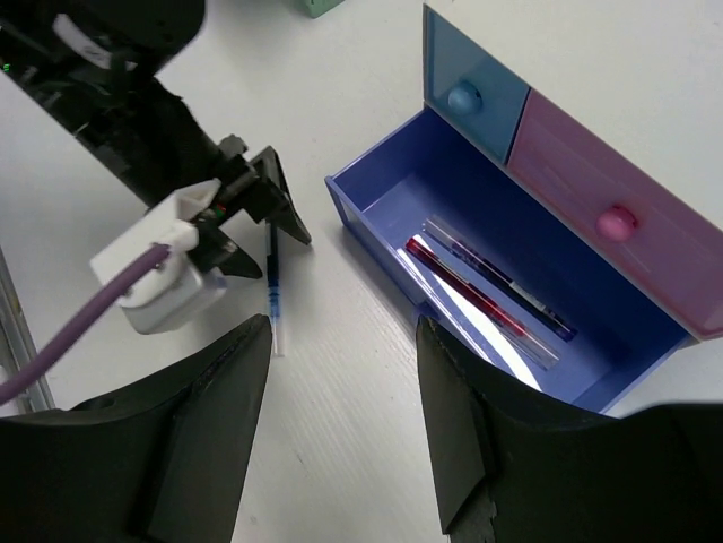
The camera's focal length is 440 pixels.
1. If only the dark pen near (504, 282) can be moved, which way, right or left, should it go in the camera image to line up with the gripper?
left
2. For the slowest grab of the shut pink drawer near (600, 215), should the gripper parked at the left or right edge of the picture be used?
left
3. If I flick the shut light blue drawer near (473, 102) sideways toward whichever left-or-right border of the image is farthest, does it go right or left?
left
